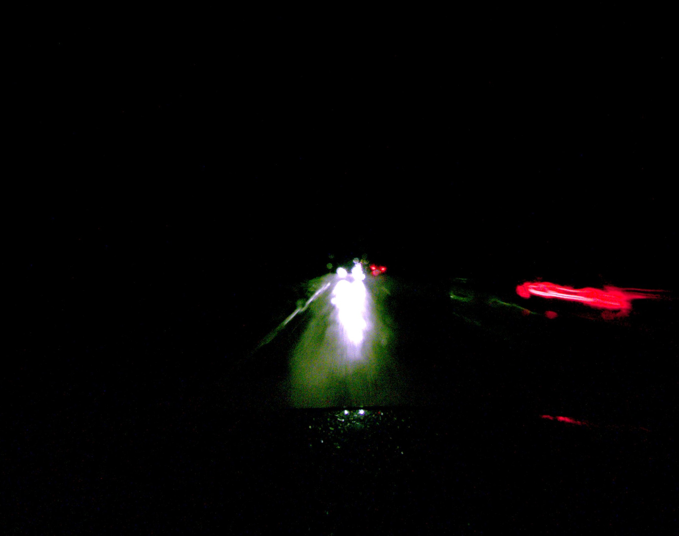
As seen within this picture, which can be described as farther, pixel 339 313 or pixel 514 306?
pixel 339 313

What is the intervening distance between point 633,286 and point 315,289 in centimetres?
1373

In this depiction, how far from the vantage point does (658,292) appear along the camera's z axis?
2782 mm

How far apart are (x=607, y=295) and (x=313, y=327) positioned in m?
5.98

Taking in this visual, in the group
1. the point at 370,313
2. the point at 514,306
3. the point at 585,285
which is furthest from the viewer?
the point at 370,313

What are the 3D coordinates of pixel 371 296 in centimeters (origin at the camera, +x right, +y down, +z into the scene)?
(160, 143, 1380)

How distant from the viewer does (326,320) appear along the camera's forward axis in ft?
27.6

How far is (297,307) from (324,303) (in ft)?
7.05

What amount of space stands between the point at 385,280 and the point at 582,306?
74.8 ft

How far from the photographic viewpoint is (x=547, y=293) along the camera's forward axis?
436 cm

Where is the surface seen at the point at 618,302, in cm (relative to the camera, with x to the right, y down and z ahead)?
(325, 40, 314)

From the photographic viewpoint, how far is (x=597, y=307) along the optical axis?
337 centimetres

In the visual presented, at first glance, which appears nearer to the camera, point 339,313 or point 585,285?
point 585,285

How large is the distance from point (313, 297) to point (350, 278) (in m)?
15.3

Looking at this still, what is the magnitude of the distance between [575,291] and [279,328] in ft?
19.0

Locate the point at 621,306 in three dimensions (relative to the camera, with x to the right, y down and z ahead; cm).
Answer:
(323, 44, 309)

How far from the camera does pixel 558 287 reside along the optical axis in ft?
13.1

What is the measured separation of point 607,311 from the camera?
3.20 m

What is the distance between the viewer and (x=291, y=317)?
8.28 metres

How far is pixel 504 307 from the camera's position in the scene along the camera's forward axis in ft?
17.2

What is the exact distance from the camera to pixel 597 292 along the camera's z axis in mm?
3370

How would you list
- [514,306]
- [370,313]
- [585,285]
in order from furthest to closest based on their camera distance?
[370,313], [514,306], [585,285]
